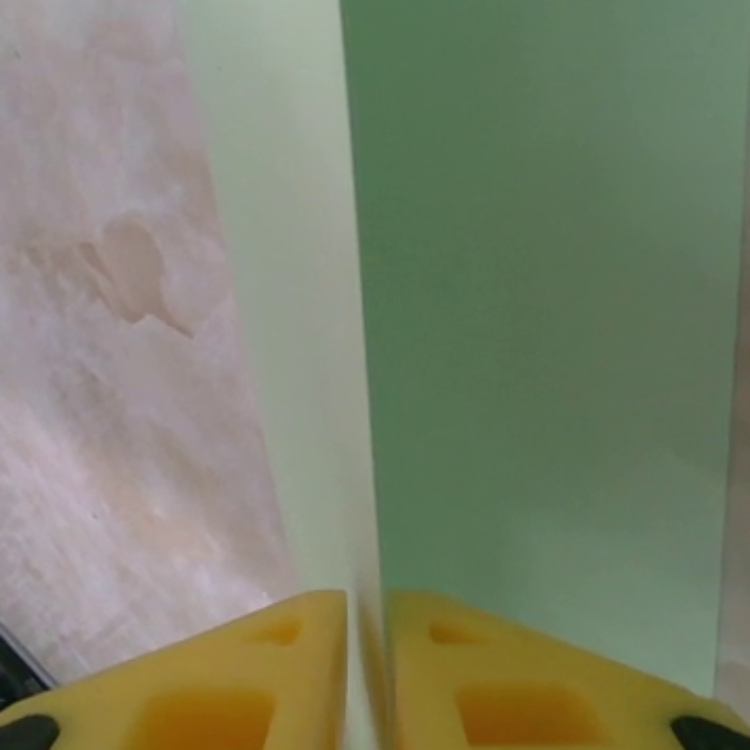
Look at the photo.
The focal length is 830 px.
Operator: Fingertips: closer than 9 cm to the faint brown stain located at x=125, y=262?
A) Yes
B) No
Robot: B
